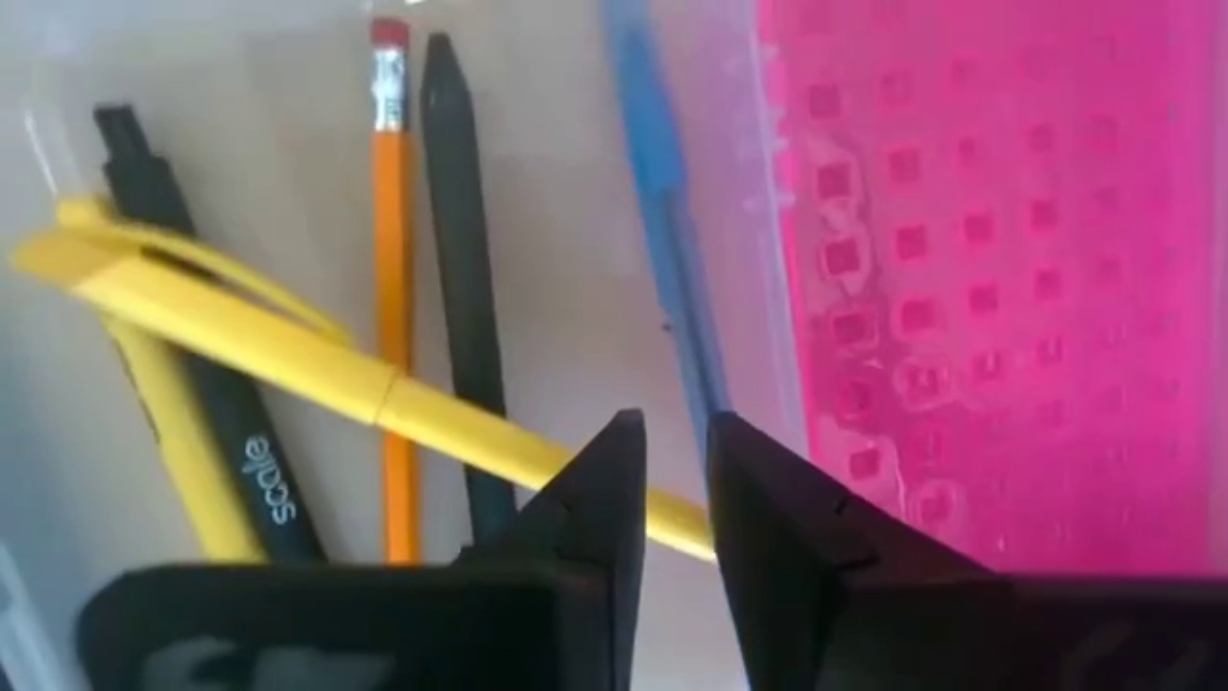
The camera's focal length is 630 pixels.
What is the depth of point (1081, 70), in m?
0.143
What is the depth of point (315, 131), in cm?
11.8
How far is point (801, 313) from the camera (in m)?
0.143
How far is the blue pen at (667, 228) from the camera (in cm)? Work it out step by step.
Actual span ≈ 1.0 cm
Edges: (644, 233), (691, 224)
Span in the image = √((691 - 644)² + (233 - 224)²) = 48 px
Depth = focal length · actual span / span in the image = 630 · 1.0 / 48 = 13.1 cm
